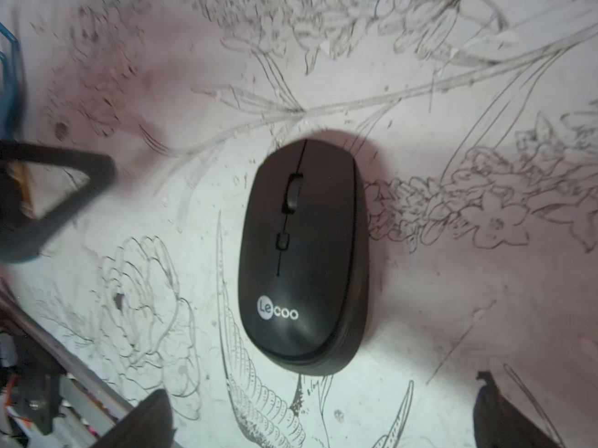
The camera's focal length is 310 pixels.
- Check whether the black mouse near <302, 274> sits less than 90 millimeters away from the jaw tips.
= Yes
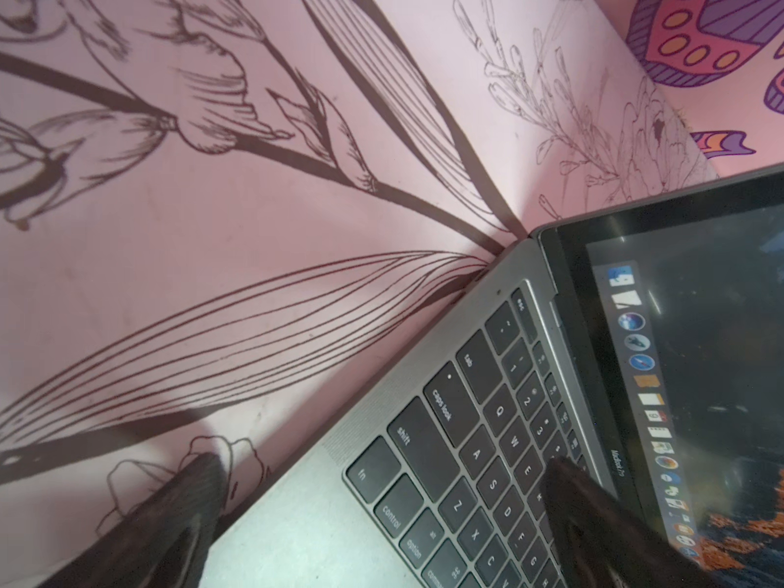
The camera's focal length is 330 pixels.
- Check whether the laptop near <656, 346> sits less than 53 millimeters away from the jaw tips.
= No
